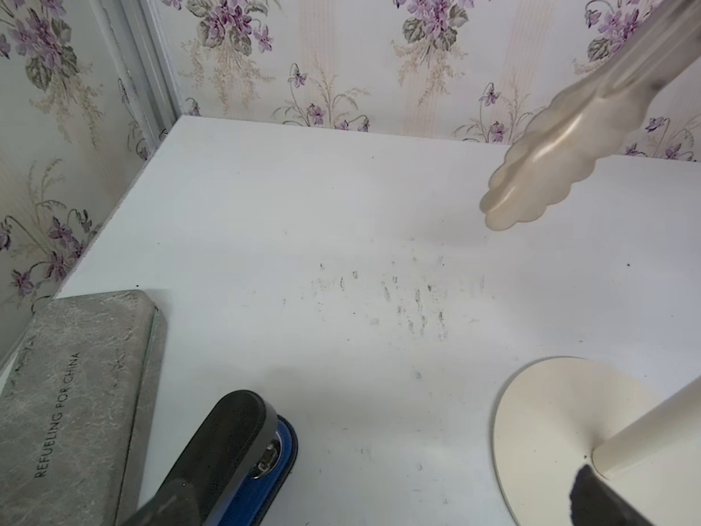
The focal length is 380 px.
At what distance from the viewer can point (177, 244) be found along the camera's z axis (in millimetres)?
347

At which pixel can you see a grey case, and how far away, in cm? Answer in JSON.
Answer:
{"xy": [46, 435], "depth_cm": 21.0}

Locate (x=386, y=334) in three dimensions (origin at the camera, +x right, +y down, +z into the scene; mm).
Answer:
(28, 51, 287)

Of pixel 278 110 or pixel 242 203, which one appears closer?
pixel 242 203

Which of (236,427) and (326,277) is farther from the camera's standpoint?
(326,277)

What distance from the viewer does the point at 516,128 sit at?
480 mm

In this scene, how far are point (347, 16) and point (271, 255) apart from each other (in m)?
0.259

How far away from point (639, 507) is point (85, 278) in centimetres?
41.4

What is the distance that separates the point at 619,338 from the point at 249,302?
0.960 feet

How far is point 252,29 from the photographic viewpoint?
1.441 ft

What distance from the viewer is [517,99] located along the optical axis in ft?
1.503

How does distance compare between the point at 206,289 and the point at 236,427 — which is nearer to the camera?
the point at 236,427

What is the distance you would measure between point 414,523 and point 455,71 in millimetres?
429

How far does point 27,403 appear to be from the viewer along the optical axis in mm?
221

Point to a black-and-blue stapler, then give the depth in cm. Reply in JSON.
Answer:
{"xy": [236, 452], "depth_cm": 18.2}

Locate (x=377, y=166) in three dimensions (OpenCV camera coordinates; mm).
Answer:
(32, -98, 423)

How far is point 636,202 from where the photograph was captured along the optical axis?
0.391m

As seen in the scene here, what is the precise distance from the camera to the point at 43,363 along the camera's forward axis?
0.237 metres

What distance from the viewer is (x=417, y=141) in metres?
0.459
